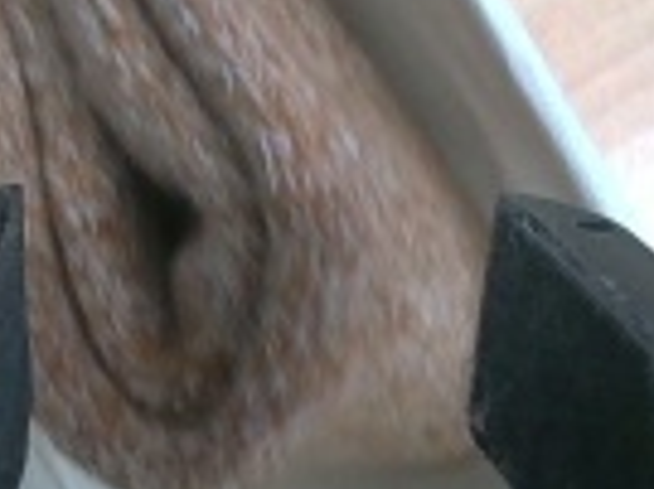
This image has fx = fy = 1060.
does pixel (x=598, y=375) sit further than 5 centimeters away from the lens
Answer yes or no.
yes
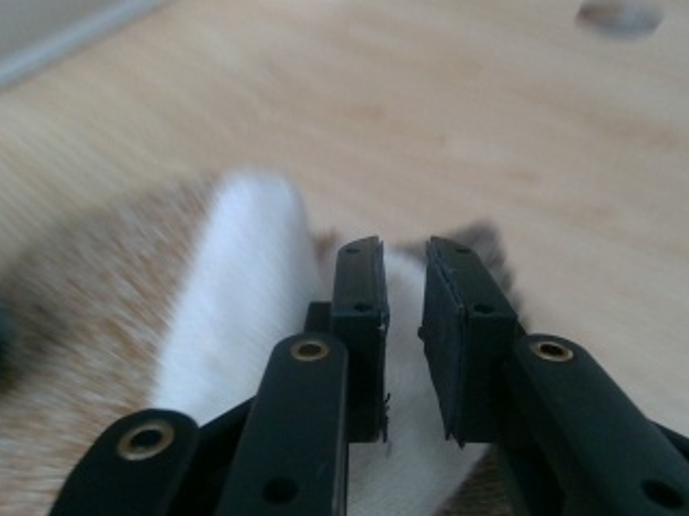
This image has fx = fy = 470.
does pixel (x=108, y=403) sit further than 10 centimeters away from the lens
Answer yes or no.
yes
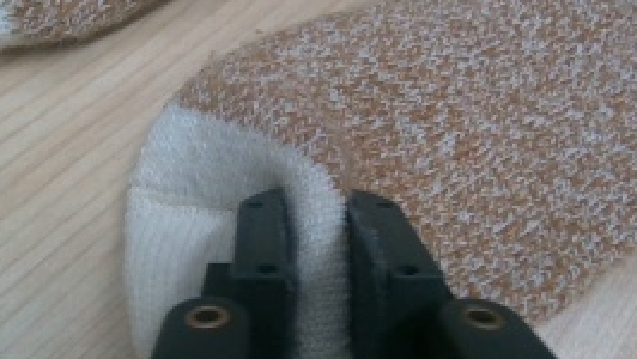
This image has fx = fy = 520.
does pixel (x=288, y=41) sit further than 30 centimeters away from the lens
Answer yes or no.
no
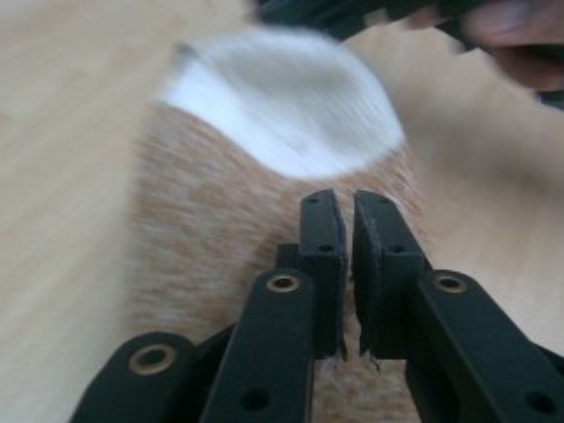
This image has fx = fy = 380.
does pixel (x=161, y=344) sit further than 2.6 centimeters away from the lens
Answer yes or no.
yes
